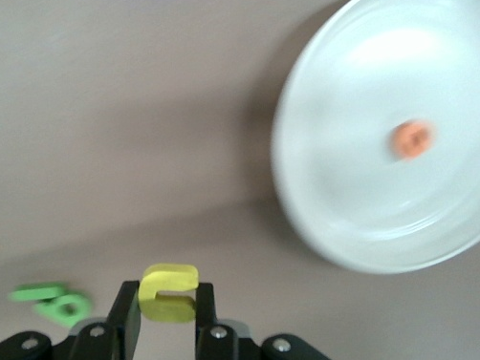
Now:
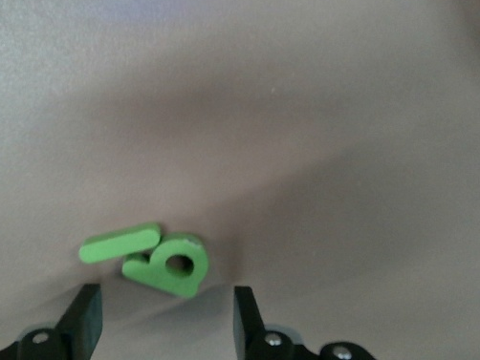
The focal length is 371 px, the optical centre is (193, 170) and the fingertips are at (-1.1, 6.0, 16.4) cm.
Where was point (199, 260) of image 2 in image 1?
[82, 307]
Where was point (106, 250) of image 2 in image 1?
[27, 295]
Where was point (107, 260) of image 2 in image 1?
[26, 300]
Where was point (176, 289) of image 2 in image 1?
[64, 323]
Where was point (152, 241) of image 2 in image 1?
[56, 293]
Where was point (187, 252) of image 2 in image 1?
[77, 302]
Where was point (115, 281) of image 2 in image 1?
[27, 314]
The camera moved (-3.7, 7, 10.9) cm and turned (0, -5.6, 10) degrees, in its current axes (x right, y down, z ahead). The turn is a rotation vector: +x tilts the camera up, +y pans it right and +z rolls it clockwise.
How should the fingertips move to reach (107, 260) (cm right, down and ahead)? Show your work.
In image 1: (26, 300)
Lens distortion: too large to triangulate
Estimated depth: about 15.4 cm
Right of the camera = (x - centre x) * depth / focal length = (107 - 193) * 15.4 / 371 = -3.6 cm
Down from the camera = (y - centre y) * depth / focal length = (260 - 170) * 15.4 / 371 = 3.7 cm
Offset = (right, down, depth) - fingertips = (-3.6, 3.7, 15.4) - (-1.1, 6.0, 16.4) = (-2.5, -2.3, -1.0) cm
Would the fingertips close on that exact spot? no
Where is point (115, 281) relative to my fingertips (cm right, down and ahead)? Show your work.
In image 1: (27, 314)
Lens distortion: too large to triangulate
Estimated depth: about 15.7 cm
Right of the camera = (x - centre x) * depth / focal length = (115 - 193) * 15.7 / 371 = -3.3 cm
Down from the camera = (y - centre y) * depth / focal length = (281 - 170) * 15.7 / 371 = 4.7 cm
Offset = (right, down, depth) - fingertips = (-3.3, 4.7, 15.7) - (-1.1, 6.0, 16.4) = (-2.2, -1.3, -0.7) cm
Would the fingertips close on that exact spot? maybe
